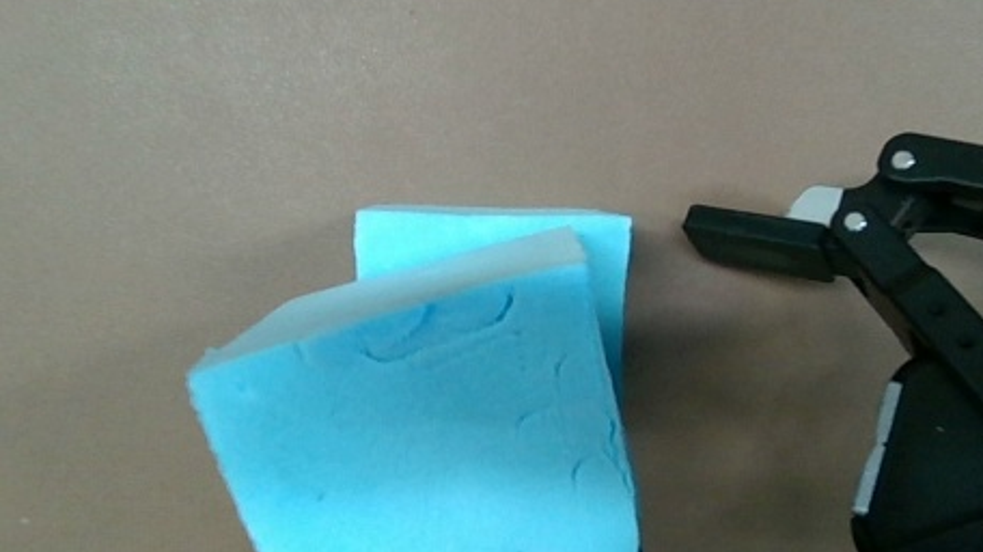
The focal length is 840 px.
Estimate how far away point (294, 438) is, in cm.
12.2
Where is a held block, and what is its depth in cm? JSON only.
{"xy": [427, 481], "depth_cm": 12.5}
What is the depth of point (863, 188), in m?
0.191
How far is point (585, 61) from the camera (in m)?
0.234
